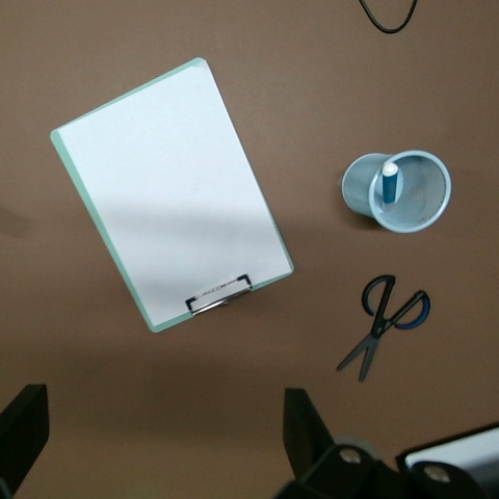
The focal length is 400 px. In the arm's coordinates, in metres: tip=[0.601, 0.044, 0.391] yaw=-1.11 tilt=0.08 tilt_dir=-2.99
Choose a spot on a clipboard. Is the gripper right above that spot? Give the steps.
Clipboard: at (171, 191)
Going straight down, the gripper lands at: (191, 240)
Gap right in the image ≈ -0.027 m
Gap up in the image ≈ 0.066 m
Image right, in the arm's axes = (cos(yaw), sin(yaw)) = (cos(-1.11), sin(-1.11)) = (0.445, -0.896)
Image up, in the arm's axes = (-sin(yaw), cos(yaw)) = (0.896, 0.445)
Move = gap right × image right + gap up × image up = -0.027 × (0.445, -0.896) + 0.066 × (0.896, 0.445) = (0.047, 0.054) m
New position = tip + move = (0.601, 0.044) + (0.047, 0.054) = (0.648, 0.098) m
Length of the move = √(0.047² + 0.054²) = 0.072 m
Lined up (within 0.02 m)? 0.072 ≥ 0.02, so no
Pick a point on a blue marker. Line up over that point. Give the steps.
Blue marker: at (390, 186)
Going straight down, the gripper lands at: (191, 240)
Gap right in the image ≈ 0.228 m
Gap up in the image ≈ 0.073 m
Image right, in the arm's axes = (cos(yaw), sin(yaw)) = (cos(-1.11), sin(-1.11)) = (0.445, -0.896)
Image up, in the arm's axes = (-sin(yaw), cos(yaw)) = (0.896, 0.445)
Move = gap right × image right + gap up × image up = 0.228 × (0.445, -0.896) + 0.073 × (0.896, 0.445) = (0.167, -0.172) m
New position = tip + move = (0.601, 0.044) + (0.167, -0.172) = (0.768, -0.128) m
Length of the move = √(0.167² + (-0.172)²) = 0.240 m
Lined up to begin with (within 0.02 m)? 0.240 ≥ 0.02, so no
